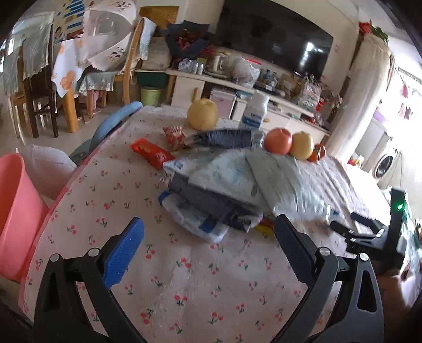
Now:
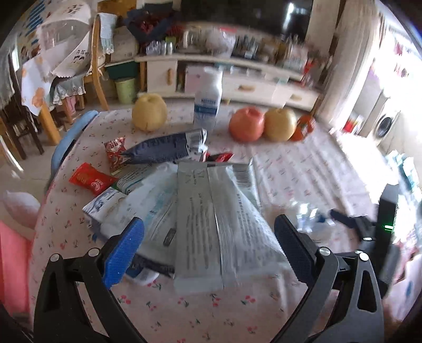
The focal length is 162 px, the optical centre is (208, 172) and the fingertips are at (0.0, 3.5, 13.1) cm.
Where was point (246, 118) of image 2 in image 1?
[280, 135]
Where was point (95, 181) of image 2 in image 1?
[159, 153]
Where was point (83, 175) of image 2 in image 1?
[146, 145]
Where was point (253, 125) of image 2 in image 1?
[285, 141]
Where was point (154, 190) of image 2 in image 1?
[231, 163]
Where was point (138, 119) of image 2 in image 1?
[194, 117]
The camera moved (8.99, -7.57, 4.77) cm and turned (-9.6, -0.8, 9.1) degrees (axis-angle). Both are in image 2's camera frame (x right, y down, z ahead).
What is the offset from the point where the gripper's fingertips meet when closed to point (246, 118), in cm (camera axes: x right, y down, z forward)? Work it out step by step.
In image 1: (280, 135)
Lens distortion: too large to triangulate
Depth by eye ~ 29.4 cm
Right of the camera ~ 7.2 cm
Down from the camera ~ -10.3 cm
Offset = (right, down, depth) - fingertips = (7.2, -10.3, 29.4) - (0.0, 3.5, 13.1) = (7.2, -13.8, 16.3) cm
Would the fingertips close on that exact spot? no
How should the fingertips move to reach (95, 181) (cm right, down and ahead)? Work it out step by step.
In image 1: (159, 153)
Lens distortion: too large to triangulate
Depth by eye ~ 20.7 cm
Right of the camera ~ -17.6 cm
Down from the camera ~ 1.5 cm
Offset = (right, down, depth) - fingertips = (-17.6, 1.5, 20.7) - (0.0, 3.5, 13.1) = (-17.6, -2.0, 7.6) cm
Would the fingertips close on that exact spot? no
